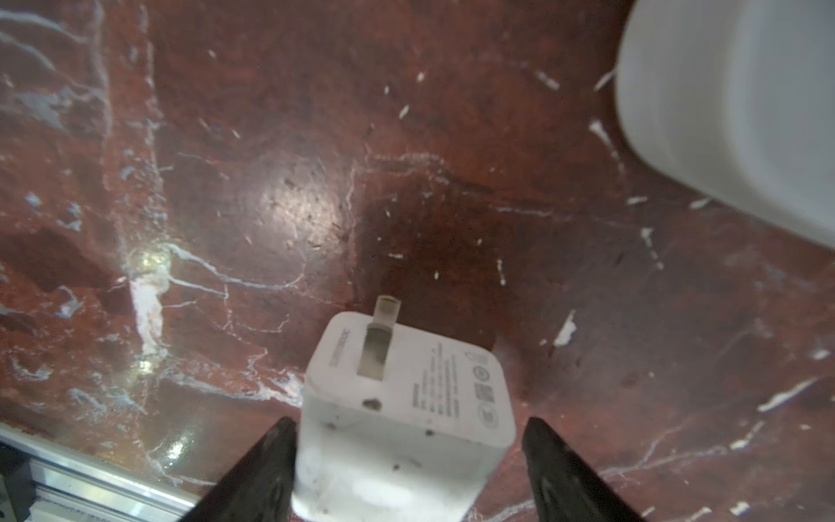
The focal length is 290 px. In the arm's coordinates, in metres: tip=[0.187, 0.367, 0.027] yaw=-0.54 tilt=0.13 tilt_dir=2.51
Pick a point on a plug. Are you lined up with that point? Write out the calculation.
Plug: pixel (402, 406)
Spot straight below the gripper: (403, 431)
Gap right in the picture ≈ 0.001 m
Gap up in the picture ≈ 0.025 m
Picture right, in the arm's axes = (cos(yaw), sin(yaw)) = (cos(-0.54), sin(-0.54)) = (0.858, -0.514)
Picture up, in the arm's axes = (-sin(yaw), cos(yaw)) = (0.514, 0.858)
Move = gap right * picture right + gap up * picture up = 0.001 * (0.858, -0.514) + 0.025 * (0.514, 0.858) = (0.014, 0.021) m
Goal = tip + move = (0.187, 0.367) + (0.014, 0.021) = (0.201, 0.388) m
Distance to move = sqrt(0.014^2 + 0.021^2) = 0.025 m
Lined up (within 0.02 m)? 0.025 >= 0.02, so no
